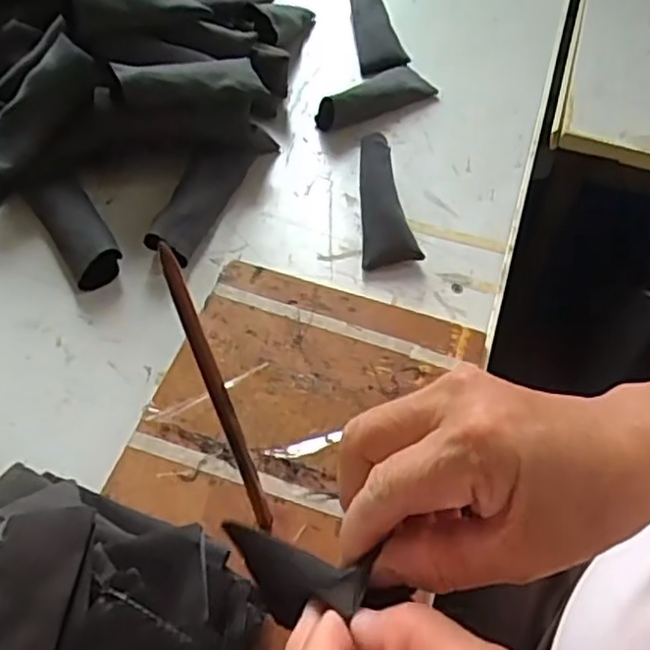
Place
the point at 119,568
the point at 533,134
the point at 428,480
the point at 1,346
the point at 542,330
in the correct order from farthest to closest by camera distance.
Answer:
the point at 542,330 > the point at 533,134 > the point at 1,346 > the point at 119,568 > the point at 428,480

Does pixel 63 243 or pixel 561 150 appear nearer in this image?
pixel 63 243

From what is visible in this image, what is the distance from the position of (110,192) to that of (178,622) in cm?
31.4

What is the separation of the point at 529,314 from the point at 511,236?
44.9 cm

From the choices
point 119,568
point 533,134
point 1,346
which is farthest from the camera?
point 533,134

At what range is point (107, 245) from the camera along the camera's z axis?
1.508 feet

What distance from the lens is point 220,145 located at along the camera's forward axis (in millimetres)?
492

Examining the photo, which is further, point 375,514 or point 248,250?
point 248,250

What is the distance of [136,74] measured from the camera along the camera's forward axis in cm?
45.2

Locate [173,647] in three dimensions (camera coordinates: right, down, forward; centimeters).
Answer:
(-6.3, 13.4, 31.1)

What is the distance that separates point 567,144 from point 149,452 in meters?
0.401

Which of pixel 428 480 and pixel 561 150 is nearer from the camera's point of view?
pixel 428 480

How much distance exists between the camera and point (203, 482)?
0.392 metres

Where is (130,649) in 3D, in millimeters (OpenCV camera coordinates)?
(-79, 133, 308)

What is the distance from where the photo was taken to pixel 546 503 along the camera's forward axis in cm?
21.8

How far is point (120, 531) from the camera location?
0.367 m

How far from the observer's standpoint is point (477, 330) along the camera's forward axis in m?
0.445

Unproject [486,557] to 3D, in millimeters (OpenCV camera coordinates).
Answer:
(52, 73, 226)

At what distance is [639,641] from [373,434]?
17.7 centimetres

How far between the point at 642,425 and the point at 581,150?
380 mm

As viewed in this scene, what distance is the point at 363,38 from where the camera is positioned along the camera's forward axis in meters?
0.578

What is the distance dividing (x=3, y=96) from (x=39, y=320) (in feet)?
0.551

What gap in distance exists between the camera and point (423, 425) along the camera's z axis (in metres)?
0.234
